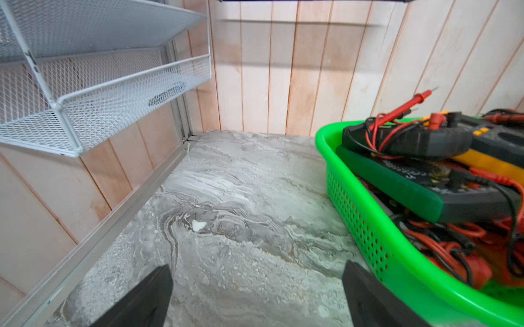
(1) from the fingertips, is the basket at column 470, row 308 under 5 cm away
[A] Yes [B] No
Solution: B
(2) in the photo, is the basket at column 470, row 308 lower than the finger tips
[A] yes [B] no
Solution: A
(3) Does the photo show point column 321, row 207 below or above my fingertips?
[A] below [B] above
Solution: B
